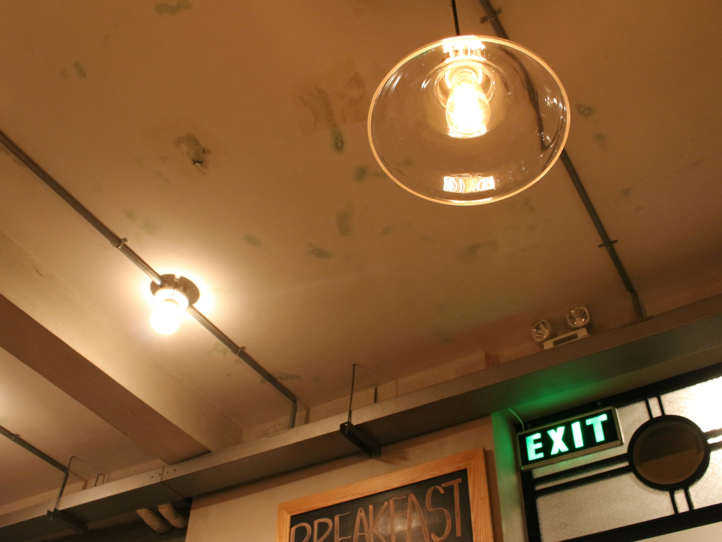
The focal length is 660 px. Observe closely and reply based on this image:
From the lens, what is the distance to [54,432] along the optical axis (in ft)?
14.6

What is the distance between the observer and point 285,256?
337 cm

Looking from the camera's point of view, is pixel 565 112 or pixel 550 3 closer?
pixel 565 112

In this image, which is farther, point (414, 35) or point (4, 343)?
point (4, 343)

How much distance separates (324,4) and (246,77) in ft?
1.48

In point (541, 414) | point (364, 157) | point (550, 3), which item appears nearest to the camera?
point (550, 3)

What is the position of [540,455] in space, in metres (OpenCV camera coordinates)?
(0.93, 0.96, 3.43)

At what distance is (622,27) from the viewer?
8.30 feet

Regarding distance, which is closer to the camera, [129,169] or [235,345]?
[129,169]

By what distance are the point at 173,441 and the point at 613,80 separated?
3116 millimetres

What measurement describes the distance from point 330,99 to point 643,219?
1575 millimetres

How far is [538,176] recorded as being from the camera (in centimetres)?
196

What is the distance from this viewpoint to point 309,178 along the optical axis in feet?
9.98

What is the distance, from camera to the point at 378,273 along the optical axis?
11.2 ft

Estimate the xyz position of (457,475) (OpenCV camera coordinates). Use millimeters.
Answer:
(496, 1058, 3404)

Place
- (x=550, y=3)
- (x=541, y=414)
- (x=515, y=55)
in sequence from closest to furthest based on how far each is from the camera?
(x=515, y=55) → (x=550, y=3) → (x=541, y=414)

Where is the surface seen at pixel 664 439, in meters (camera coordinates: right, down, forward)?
(1.46, 0.81, 3.19)

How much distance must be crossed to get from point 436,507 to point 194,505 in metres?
1.80

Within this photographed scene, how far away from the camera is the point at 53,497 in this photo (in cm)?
495

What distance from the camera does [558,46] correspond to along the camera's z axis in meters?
2.60

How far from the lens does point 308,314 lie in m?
3.62

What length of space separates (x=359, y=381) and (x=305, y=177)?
4.93 feet

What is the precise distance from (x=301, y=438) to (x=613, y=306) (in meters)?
1.87
